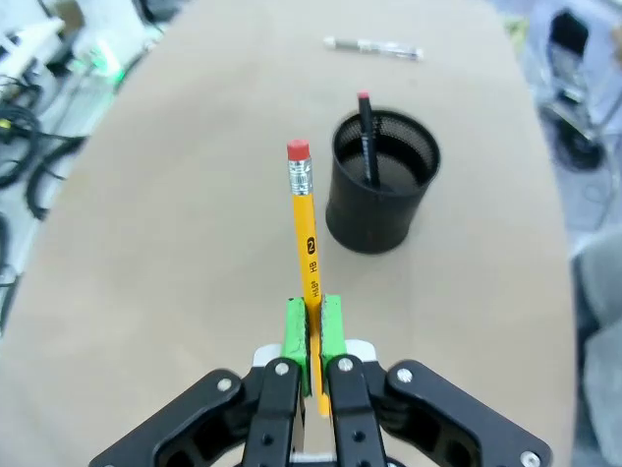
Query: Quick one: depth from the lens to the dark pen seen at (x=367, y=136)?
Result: 268 mm
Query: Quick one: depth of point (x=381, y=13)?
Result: 519 mm
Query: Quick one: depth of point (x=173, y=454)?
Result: 73 mm
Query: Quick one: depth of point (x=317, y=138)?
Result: 381 mm
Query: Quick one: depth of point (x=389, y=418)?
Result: 93 mm
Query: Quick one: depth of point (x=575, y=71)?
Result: 1735 mm
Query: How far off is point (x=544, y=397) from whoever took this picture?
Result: 250 mm
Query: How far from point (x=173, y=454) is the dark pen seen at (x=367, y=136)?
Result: 248 mm
